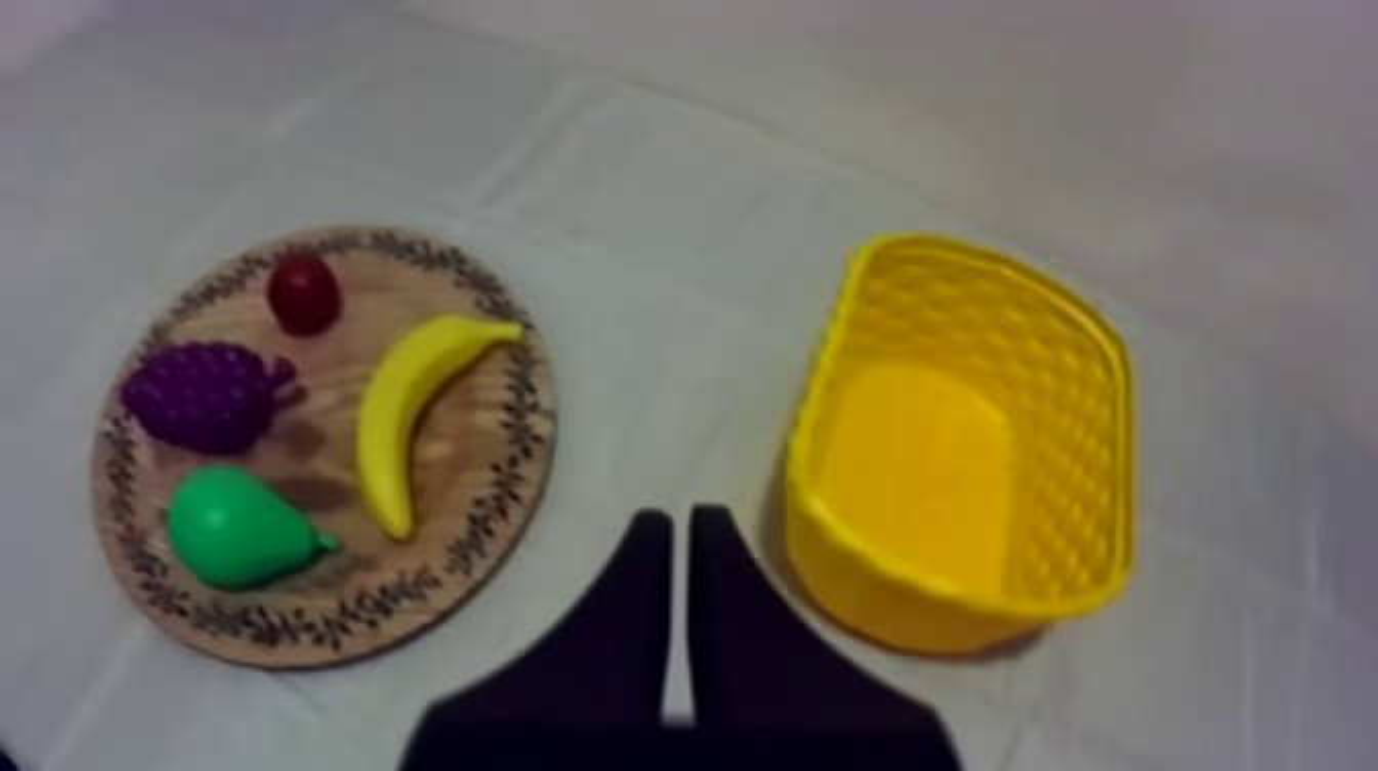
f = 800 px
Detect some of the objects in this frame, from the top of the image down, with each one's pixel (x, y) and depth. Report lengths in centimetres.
red toy apple: [304, 296]; 44.4 cm
yellow toy banana: [419, 363]; 42.6 cm
purple toy grapes: [220, 398]; 38.6 cm
round wooden plate: [482, 454]; 43.3 cm
yellow plastic basket: [960, 472]; 47.8 cm
green toy pear: [226, 525]; 33.8 cm

